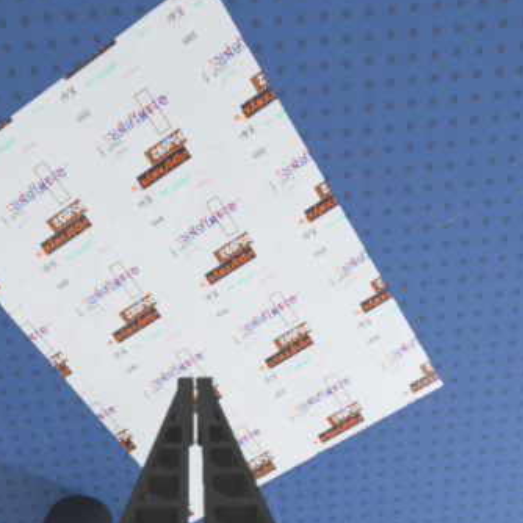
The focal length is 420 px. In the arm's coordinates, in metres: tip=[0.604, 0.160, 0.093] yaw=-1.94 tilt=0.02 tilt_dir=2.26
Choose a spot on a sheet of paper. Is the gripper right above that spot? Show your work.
Sheet of paper: at (180, 248)
Going straight down, the gripper lands at: (195, 284)
Error right in the picture ~ -0.009 m
Error up in the picture ~ 0.023 m
Picture right, in the arm's axes = (cos(yaw), sin(yaw)) = (cos(-1.94), sin(-1.94)) = (-0.361, -0.933)
Picture up, in the arm's axes = (-sin(yaw), cos(yaw)) = (0.933, -0.361)
Move = error right * picture right + error up * picture up = -0.009 * (-0.361, -0.933) + 0.023 * (0.933, -0.361) = (0.025, 0.000) m
Goal = tip + move = (0.604, 0.160) + (0.025, 0.000) = (0.629, 0.160) m
Distance to move = sqrt(0.025**2 + 0.000**2) = 0.025 m
Lined up (within 0.02 m)? 0.025 >= 0.02, so no
